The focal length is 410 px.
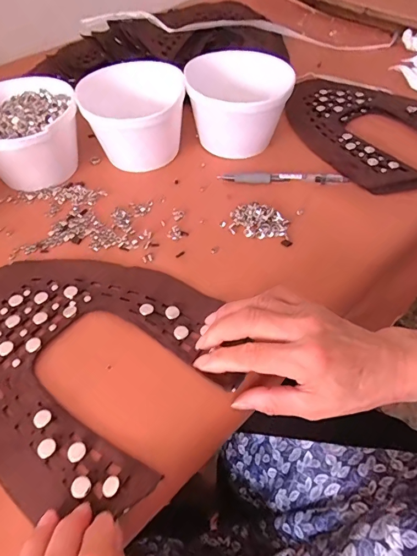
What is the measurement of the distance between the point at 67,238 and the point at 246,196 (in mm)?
195

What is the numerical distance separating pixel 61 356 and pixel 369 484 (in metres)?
0.314

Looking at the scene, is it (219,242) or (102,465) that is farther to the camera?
(219,242)

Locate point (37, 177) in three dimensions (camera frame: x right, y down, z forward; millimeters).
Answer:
(-192, -112, 454)

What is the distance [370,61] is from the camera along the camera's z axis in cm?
58.9

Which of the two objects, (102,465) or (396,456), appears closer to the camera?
(102,465)

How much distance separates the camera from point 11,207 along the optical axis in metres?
0.448

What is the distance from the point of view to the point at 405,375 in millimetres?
284

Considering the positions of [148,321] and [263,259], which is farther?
[263,259]

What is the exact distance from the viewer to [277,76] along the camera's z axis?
464 millimetres

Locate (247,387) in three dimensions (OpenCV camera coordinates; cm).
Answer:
(2.8, 8.0, 29.7)

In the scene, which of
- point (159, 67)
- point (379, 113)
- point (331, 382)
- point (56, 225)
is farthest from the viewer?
point (379, 113)

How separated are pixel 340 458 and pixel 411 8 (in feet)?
2.508

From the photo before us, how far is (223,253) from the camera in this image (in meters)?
0.394

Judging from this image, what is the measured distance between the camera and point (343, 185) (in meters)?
0.446

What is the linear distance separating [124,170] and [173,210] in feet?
0.316

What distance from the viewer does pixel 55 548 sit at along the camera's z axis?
211 mm

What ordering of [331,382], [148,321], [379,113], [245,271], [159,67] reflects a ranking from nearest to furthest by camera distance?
[331,382] → [148,321] → [245,271] → [159,67] → [379,113]

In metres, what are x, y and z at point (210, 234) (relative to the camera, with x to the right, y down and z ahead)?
(0.002, -0.044, 0.413)

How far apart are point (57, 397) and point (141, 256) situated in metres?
0.151

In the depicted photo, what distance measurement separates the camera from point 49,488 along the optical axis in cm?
25.8

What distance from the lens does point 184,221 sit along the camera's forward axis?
42.7cm
